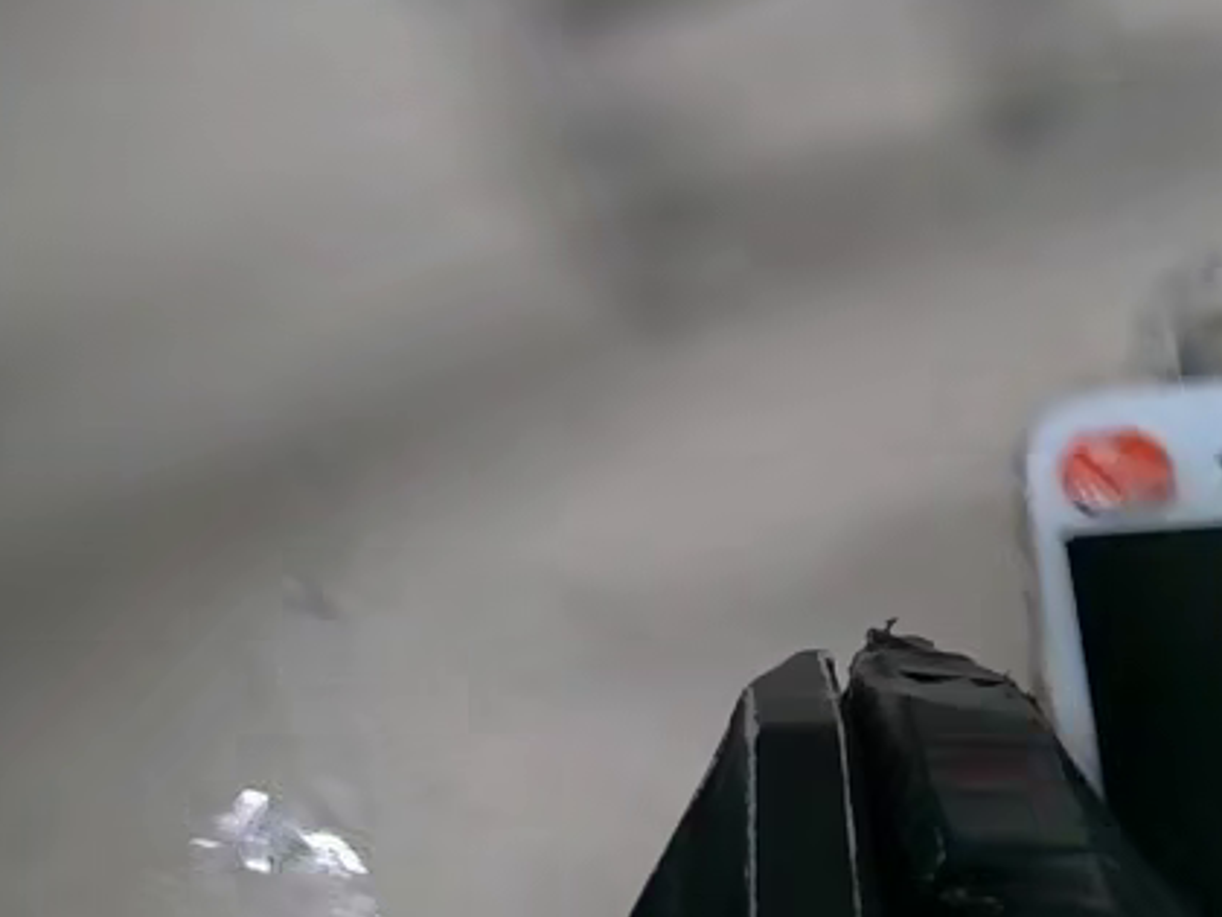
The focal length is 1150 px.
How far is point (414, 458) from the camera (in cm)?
14.6
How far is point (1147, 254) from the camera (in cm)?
14.4
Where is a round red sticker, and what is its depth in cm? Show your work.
Position in the image: (1112, 470)
Edges: (1059, 477), (1172, 462)
Size in the image = √((1172 − 1059)² + (477 − 462)²) = 114 px
Real size ≈ 1.2 cm
Depth = focal length × real size ÷ size in the image = 1150 × 1.2 ÷ 114 = 12.1 cm
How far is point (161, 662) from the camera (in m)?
0.14
